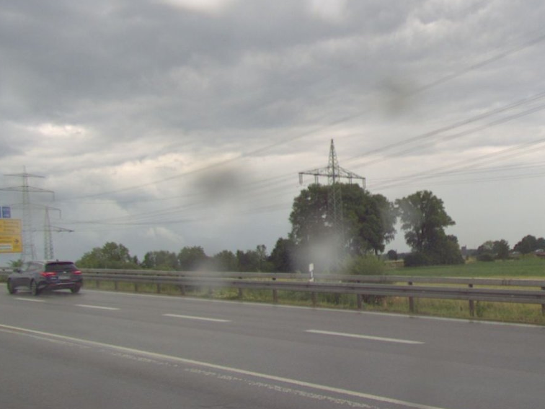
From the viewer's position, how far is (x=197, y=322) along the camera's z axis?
50.4 ft

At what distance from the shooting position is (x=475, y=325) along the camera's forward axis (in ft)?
45.6

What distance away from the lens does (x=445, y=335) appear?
1137cm

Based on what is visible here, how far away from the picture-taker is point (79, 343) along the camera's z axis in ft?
40.0

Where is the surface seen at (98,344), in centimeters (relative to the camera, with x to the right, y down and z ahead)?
(-311, 251, 1182)

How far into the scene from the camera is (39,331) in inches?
572

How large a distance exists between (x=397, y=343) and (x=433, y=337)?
0.97 meters

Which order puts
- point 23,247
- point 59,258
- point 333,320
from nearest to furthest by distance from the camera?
1. point 333,320
2. point 59,258
3. point 23,247

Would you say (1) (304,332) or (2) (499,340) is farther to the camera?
(1) (304,332)

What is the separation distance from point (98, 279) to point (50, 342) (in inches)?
566

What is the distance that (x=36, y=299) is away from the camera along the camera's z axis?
89.0ft

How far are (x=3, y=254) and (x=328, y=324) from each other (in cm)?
4127

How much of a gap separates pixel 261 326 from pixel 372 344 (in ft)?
13.1

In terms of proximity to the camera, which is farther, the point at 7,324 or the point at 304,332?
the point at 7,324

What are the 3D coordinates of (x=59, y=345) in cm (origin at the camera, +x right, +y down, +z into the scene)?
(-385, 254, 1197)

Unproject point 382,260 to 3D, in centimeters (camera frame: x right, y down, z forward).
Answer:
(1082, 531, 5957)

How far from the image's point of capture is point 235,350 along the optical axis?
1069 cm

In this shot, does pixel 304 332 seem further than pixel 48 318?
No

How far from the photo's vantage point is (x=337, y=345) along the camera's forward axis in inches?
421

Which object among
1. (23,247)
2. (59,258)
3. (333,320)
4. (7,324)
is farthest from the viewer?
(23,247)

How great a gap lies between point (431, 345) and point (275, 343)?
111 inches

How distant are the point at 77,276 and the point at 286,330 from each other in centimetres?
1564

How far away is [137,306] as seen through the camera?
21126 millimetres
